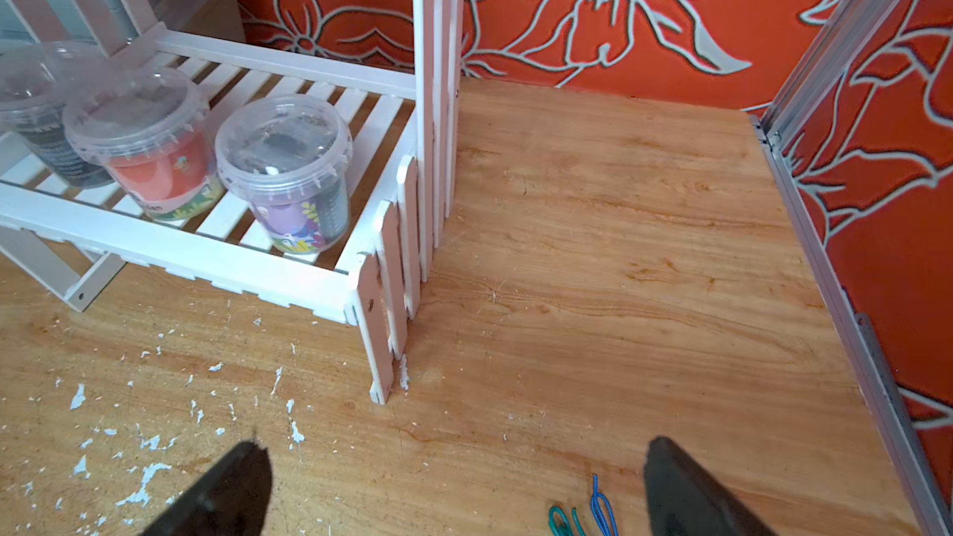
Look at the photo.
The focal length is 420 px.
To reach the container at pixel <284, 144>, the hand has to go left.
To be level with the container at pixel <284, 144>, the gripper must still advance 16 cm.
